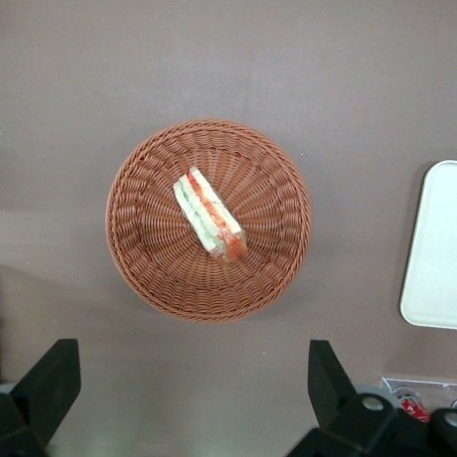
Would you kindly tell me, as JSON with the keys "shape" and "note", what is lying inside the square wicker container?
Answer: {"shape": "round", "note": "The wicker container is round rather than square, and a wrapped sandwich is lying in it."}
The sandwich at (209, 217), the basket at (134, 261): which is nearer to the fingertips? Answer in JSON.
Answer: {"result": "sandwich"}
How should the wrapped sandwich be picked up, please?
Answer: Gently, without squeezing it.
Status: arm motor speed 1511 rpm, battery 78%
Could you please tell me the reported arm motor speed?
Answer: The reported arm motor speed is 1511 rpm.
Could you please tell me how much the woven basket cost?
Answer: I'm sorry, but the photo doesn't show what the basket cost.
